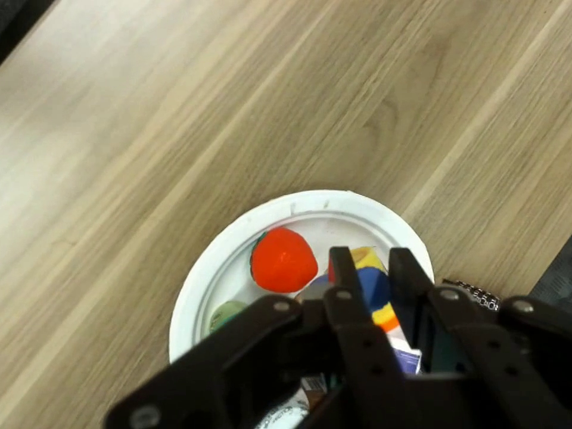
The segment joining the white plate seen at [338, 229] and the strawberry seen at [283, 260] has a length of 7 centimeters.
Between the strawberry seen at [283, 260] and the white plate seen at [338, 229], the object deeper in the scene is the white plate.
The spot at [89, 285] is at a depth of 30 centimeters.
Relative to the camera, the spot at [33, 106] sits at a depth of 27 centimeters.
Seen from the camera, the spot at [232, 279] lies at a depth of 32 centimeters.
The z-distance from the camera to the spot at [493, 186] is 39 centimeters.
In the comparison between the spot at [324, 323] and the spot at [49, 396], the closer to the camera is the spot at [324, 323].
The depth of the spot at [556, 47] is 39 centimeters.
